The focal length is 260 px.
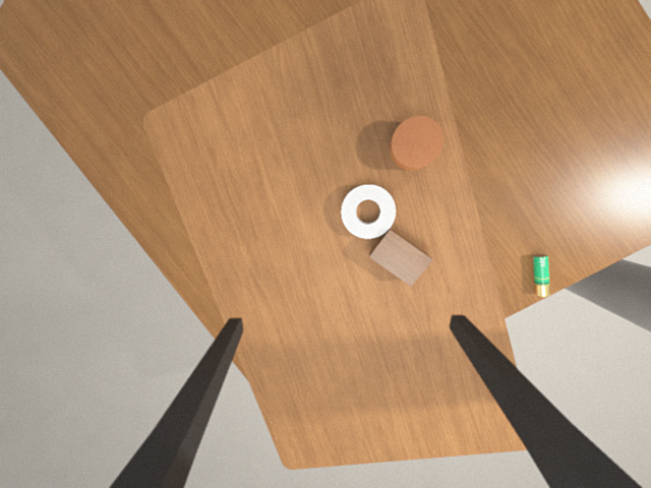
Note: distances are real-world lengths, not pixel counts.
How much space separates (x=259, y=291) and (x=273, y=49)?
33.1 centimetres

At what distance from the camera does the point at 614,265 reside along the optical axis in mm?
424

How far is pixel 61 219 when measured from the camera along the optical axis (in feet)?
4.482

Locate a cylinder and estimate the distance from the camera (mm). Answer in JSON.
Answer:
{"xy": [416, 142], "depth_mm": 287}

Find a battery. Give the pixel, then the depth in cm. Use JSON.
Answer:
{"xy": [541, 275], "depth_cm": 30.7}

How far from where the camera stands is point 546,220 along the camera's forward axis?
1.005 ft

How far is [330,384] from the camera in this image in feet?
1.332

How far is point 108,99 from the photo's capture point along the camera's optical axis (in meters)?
0.380

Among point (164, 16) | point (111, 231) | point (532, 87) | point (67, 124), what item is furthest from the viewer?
point (111, 231)

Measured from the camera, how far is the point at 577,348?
1.018 m

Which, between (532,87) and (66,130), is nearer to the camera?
(532,87)

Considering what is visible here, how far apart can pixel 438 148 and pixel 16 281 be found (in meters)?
2.341

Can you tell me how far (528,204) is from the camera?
30.7 centimetres

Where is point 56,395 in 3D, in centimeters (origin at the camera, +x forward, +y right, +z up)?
(165.7, -174.5, -98.7)

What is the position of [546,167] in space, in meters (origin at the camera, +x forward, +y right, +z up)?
(0.296, 0.256, 0.089)

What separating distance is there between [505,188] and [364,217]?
17.0 cm

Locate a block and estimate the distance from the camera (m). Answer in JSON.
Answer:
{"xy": [400, 256], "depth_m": 0.319}

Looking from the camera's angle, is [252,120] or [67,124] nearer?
[252,120]

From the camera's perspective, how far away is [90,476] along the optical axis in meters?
1.757

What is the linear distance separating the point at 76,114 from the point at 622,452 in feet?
6.753
